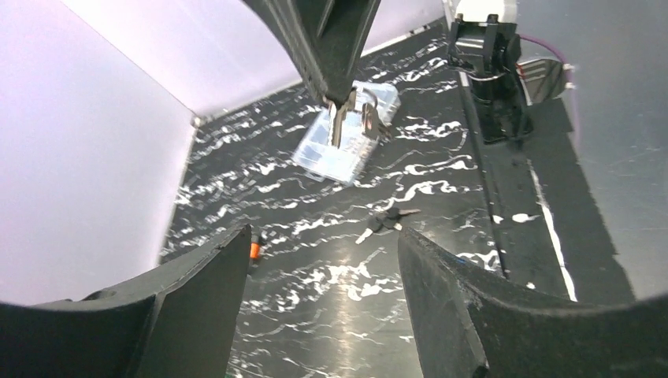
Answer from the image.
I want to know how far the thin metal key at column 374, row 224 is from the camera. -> 55.3cm
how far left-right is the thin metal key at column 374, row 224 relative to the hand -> right 7.8cm
